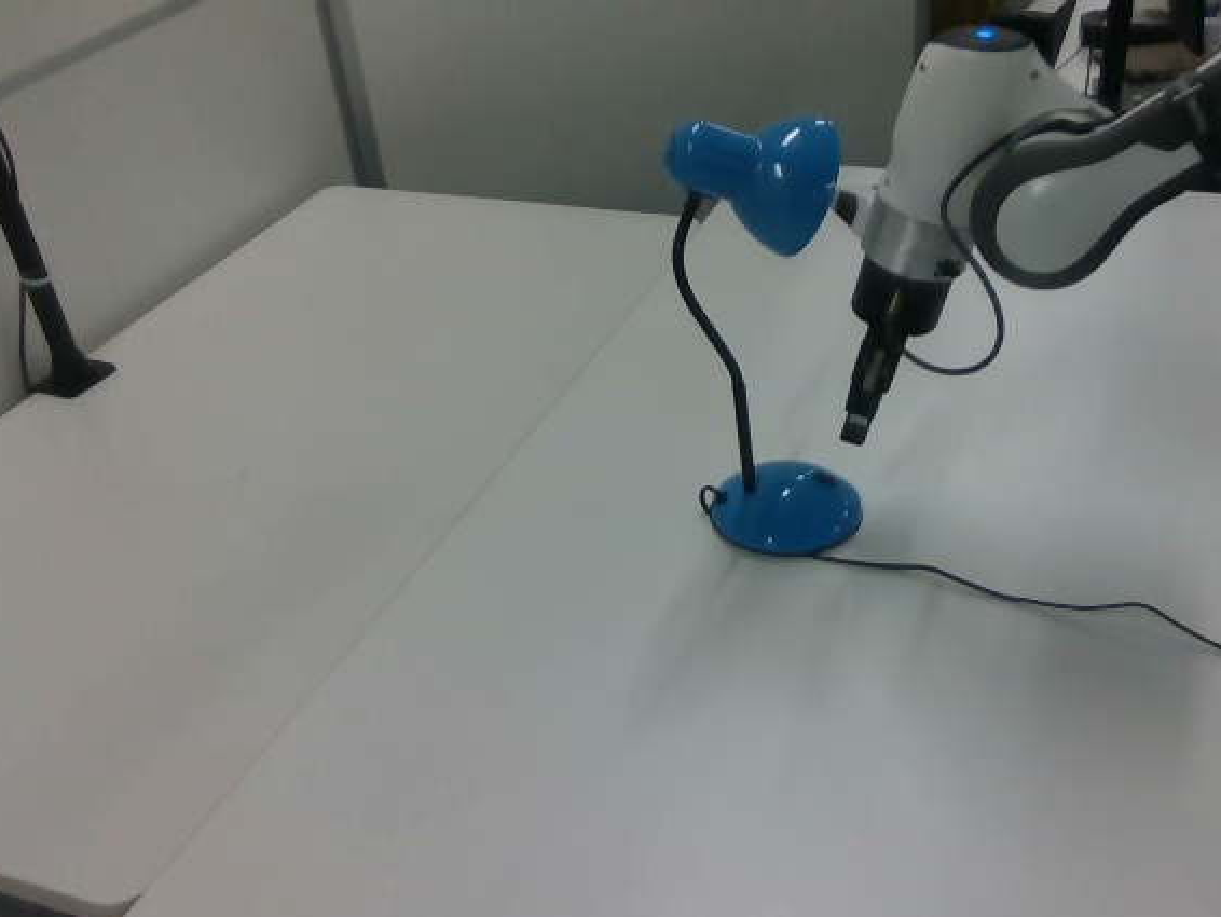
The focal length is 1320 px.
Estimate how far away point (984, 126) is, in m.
0.947
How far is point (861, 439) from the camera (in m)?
1.156
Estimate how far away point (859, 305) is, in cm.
106.6
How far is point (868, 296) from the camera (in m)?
1.055
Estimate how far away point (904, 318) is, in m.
1.049
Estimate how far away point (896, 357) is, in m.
1.088
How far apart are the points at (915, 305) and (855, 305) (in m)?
0.053
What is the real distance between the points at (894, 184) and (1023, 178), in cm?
14.2
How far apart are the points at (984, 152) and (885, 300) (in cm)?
14.0
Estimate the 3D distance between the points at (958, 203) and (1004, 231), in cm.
10.6
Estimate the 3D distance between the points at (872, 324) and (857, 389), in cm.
5.3
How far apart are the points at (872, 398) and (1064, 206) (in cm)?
25.1
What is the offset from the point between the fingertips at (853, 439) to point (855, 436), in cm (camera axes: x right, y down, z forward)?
0.0, -0.1, -1.7
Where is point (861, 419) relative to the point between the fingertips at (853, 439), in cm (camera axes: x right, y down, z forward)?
0.4, -1.5, -2.7
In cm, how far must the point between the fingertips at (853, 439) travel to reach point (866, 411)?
5.9
